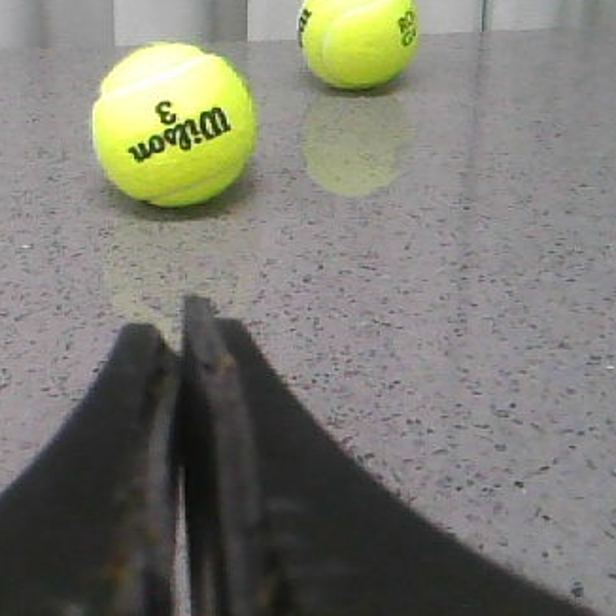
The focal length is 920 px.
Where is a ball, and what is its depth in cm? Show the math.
Location: (172, 114)
Endpoints: (91, 125), (256, 125)
Size in the image = 256 - 91 = 165 px
Actual size ~ 6.8 cm
Distance from the camera = focal length * actual size / size in the image = 920 * 6.8 / 165 = 37.9 cm
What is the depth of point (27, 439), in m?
0.260
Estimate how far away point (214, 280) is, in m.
0.339
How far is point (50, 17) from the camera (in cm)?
68.6
